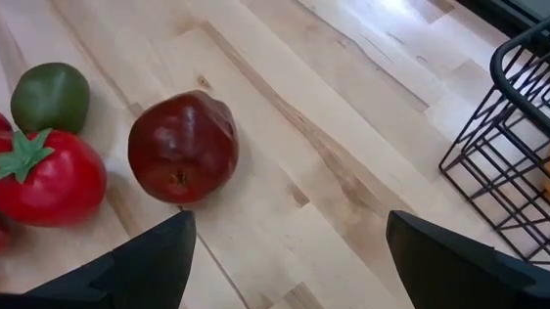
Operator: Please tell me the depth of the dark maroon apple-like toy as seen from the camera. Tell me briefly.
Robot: Maybe 7.9 inches.
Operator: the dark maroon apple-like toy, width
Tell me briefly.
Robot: Best guess: 3.0 inches.
